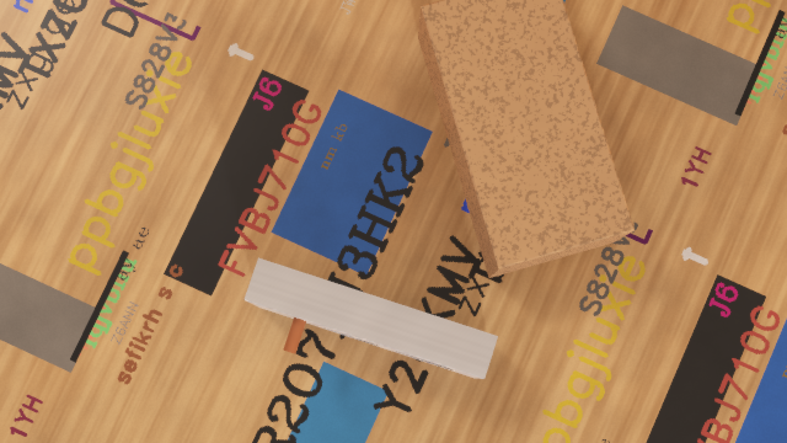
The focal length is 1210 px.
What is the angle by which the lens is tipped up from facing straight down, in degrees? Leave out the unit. 7
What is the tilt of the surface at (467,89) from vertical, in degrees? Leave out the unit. 90
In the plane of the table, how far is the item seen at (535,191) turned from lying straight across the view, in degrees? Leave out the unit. 74
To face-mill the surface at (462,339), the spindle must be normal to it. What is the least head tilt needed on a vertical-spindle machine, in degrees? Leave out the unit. 0
